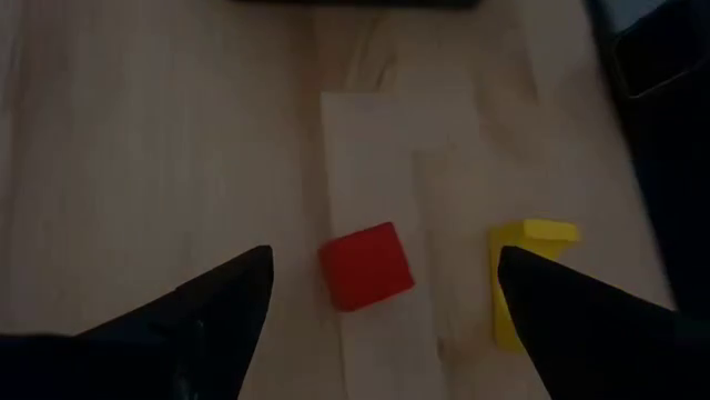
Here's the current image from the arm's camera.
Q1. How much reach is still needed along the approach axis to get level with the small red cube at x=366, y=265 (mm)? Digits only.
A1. 35

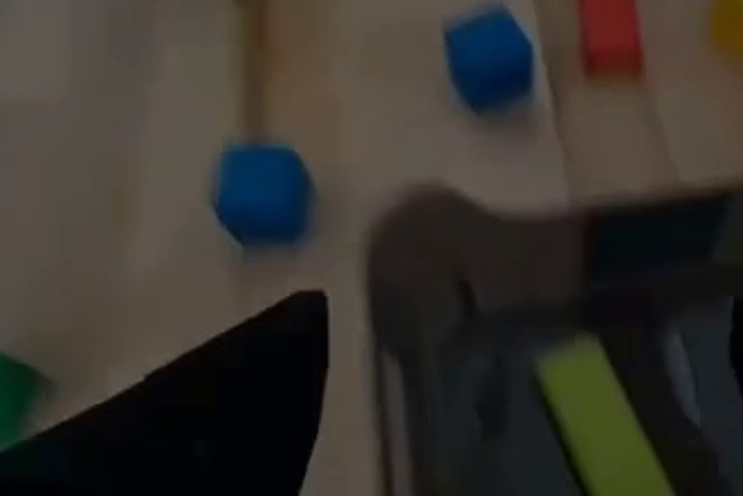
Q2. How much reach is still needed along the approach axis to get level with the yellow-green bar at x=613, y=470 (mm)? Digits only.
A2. 88

